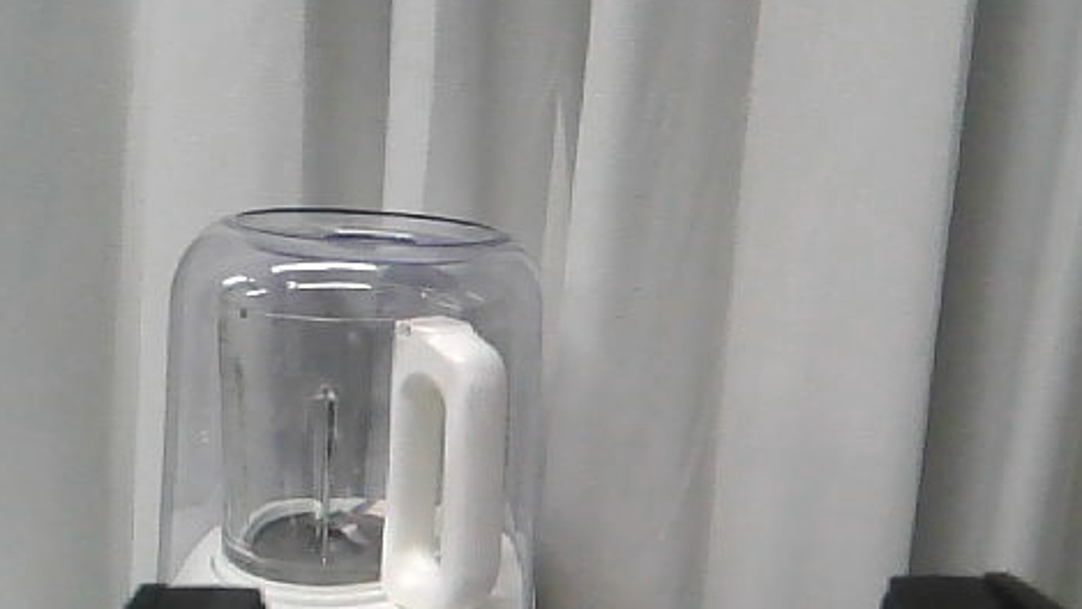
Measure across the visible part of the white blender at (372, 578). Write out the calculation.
Actual size ≈ 20.0 cm
Endpoints: (161, 571), (533, 585)
Size in the image = √((533 − 161)² + (585 − 571)²) = 372 px
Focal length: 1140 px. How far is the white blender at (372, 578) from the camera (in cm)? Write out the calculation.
Distance = focal length × actual size ÷ size in the image = 1140 × 20.0 ÷ 372 = 61.3 cm
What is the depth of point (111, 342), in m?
0.724
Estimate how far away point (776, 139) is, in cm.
72.2
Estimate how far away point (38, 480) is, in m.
0.716
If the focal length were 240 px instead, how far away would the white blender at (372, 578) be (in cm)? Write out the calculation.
Distance = focal length × actual size ÷ size in the image = 240 × 20.0 ÷ 372 = 12.9 cm
